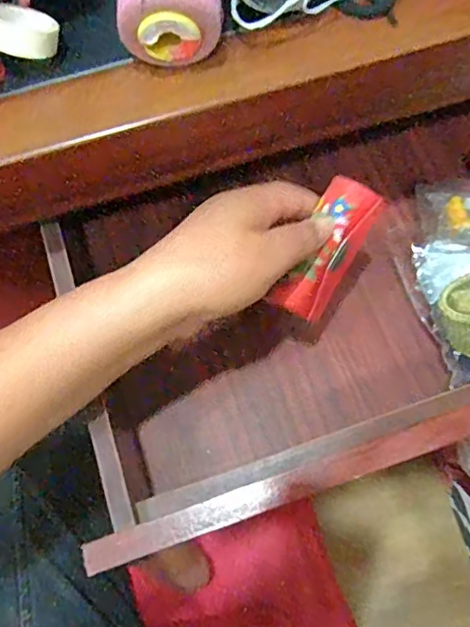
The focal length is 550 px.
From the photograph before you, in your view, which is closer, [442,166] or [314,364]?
[314,364]

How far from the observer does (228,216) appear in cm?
28.7

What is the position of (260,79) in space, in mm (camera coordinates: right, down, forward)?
(13, -118, 276)

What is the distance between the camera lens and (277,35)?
0.928 ft

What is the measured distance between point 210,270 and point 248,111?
88mm

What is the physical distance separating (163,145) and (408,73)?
0.137 meters

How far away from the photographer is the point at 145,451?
1.278 ft

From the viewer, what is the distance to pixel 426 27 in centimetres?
28.1

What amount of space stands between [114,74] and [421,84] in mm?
168

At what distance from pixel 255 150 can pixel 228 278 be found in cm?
9.1

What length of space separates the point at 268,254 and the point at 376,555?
0.757 metres

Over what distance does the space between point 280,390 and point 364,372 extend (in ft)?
0.205

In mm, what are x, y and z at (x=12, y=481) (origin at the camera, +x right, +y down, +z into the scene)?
(-190, 143, 471)

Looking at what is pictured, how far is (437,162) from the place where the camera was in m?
0.455

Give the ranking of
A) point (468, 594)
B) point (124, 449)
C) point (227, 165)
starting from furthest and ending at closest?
1. point (468, 594)
2. point (124, 449)
3. point (227, 165)

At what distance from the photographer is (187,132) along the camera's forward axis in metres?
0.289

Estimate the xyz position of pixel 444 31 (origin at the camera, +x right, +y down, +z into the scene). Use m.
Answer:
(0.107, -0.144, 0.281)

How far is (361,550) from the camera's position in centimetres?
89.3

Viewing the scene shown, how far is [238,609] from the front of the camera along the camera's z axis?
0.858m

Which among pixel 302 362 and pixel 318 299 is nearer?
pixel 318 299

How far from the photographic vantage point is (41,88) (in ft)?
0.907

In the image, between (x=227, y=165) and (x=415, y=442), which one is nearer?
(x=415, y=442)

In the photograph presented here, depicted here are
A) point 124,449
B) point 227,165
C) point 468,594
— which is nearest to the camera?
point 227,165
